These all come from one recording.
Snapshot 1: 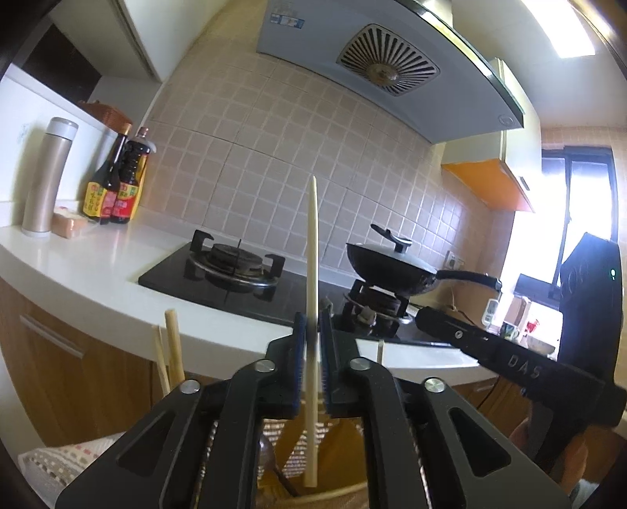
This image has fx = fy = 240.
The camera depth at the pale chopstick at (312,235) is 144 millimeters.
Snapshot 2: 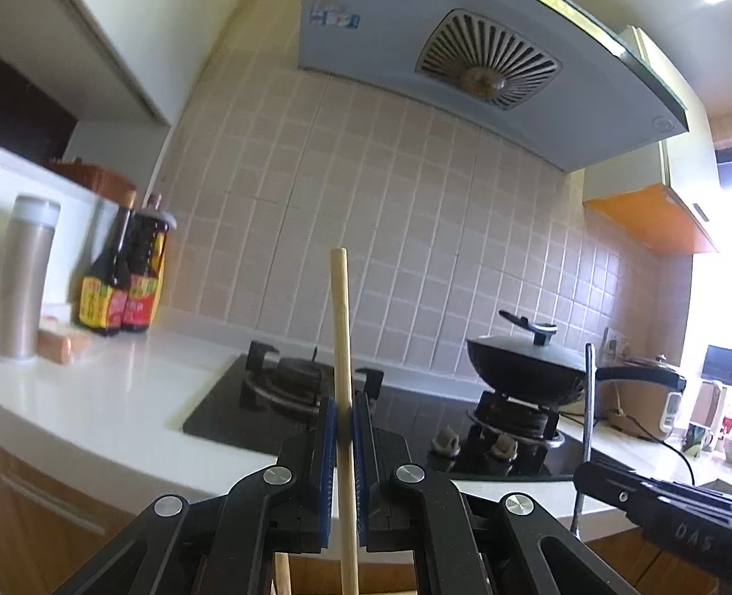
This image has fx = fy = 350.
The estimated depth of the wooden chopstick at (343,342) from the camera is 136 millimeters.
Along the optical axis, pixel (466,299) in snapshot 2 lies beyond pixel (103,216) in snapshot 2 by 363 millimeters.
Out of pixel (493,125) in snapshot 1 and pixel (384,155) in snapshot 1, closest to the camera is pixel (493,125) in snapshot 1.
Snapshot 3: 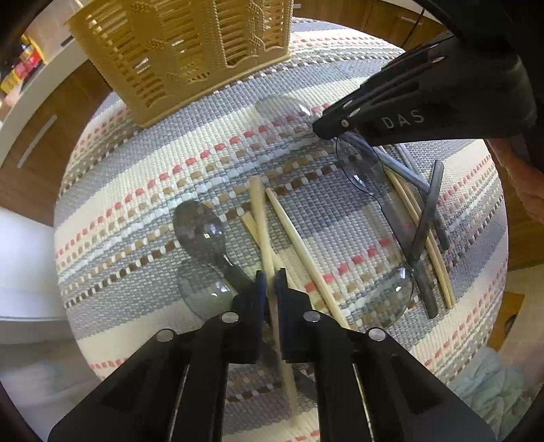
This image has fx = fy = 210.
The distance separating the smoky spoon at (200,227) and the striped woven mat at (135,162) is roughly 94 millimeters.
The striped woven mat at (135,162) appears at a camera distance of 153 millimeters.
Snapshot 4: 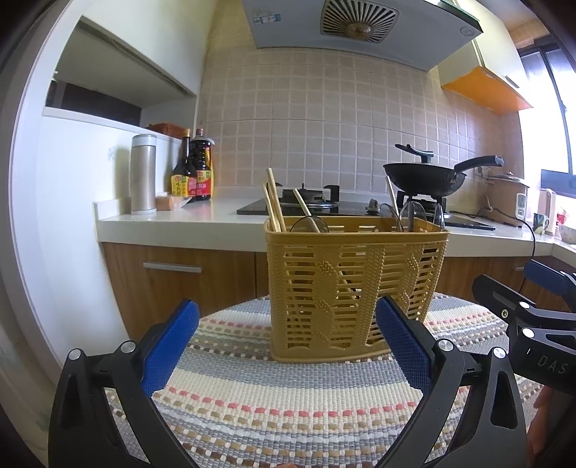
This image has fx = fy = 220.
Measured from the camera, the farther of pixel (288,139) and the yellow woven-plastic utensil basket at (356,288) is pixel (288,139).
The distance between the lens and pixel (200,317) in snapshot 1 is 266 millimeters.
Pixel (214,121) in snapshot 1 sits 675 millimeters from the camera.
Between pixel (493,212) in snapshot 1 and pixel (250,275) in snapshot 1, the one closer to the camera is pixel (250,275) in snapshot 1.
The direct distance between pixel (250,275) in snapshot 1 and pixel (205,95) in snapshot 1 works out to 671 millimeters.
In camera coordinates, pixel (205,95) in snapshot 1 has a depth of 639 millimeters.
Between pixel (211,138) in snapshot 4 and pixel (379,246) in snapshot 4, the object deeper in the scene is pixel (211,138) in snapshot 4.
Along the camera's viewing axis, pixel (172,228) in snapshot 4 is 370 millimeters out.
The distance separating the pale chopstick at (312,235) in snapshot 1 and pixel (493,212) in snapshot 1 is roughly 1522 millimeters.
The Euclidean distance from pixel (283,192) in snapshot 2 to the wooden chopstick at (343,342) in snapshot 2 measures 741 millimeters.
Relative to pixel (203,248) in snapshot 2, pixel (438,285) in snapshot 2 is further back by 119 millimeters.
